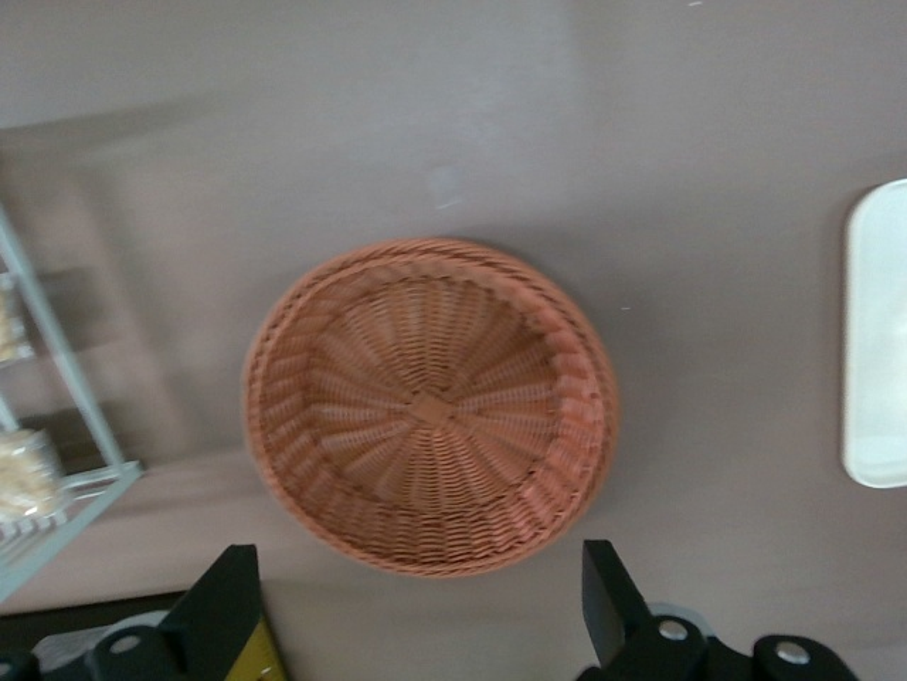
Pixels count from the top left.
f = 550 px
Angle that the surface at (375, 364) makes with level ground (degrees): 2 degrees
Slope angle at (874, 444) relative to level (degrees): 1 degree
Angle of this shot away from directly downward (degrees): 18 degrees
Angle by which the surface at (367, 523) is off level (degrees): 59 degrees
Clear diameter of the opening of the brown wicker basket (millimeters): 274 millimeters
